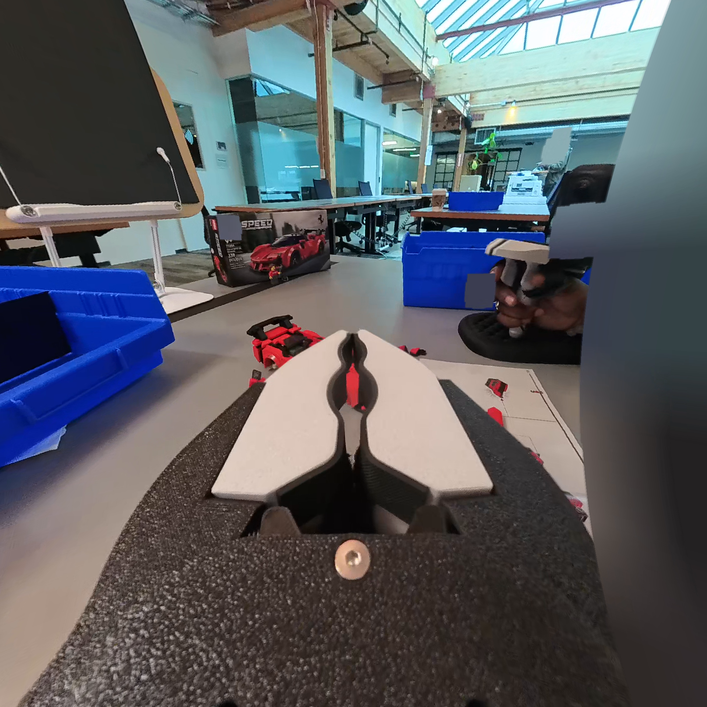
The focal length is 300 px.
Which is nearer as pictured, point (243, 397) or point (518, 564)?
point (518, 564)

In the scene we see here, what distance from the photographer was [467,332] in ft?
1.306

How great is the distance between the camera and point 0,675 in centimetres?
12.5

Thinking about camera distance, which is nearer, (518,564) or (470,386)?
(518,564)

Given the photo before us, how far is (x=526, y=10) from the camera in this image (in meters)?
4.990

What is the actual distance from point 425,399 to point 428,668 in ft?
0.188

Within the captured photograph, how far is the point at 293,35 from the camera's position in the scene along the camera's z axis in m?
4.832

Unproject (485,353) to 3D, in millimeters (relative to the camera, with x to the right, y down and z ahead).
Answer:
(163, 0, 365)

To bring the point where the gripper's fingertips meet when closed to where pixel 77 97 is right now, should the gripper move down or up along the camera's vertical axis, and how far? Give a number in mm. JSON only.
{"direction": "up", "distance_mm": 340}

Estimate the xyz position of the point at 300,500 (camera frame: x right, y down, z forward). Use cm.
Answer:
(-1.2, 3.3, 6.7)

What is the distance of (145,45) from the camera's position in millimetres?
3735

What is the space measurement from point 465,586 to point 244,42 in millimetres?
6404

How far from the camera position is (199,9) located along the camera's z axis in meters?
4.099

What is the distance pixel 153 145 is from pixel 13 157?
18.5cm

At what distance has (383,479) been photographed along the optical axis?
6.9 centimetres

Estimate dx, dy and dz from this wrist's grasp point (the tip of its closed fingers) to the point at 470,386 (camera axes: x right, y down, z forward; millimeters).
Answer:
(122, 43, 166)

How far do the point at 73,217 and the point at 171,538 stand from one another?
0.522 meters

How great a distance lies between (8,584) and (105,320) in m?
0.256

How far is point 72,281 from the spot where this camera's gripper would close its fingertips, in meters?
0.361

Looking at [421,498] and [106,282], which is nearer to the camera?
[421,498]

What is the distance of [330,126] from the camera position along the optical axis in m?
4.219

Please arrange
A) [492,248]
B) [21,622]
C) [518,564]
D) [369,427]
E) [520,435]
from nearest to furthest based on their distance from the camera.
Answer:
[518,564] < [369,427] < [21,622] < [520,435] < [492,248]

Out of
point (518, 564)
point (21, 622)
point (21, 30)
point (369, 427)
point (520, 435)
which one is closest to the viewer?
point (518, 564)

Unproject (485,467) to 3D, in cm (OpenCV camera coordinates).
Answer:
(3.1, 2.6, 6.9)

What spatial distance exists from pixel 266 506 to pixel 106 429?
0.275 meters

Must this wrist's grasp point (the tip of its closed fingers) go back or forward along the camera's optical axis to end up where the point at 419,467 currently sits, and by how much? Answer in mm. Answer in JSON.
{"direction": "back", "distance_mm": 76}

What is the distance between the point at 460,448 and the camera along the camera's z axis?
73 mm
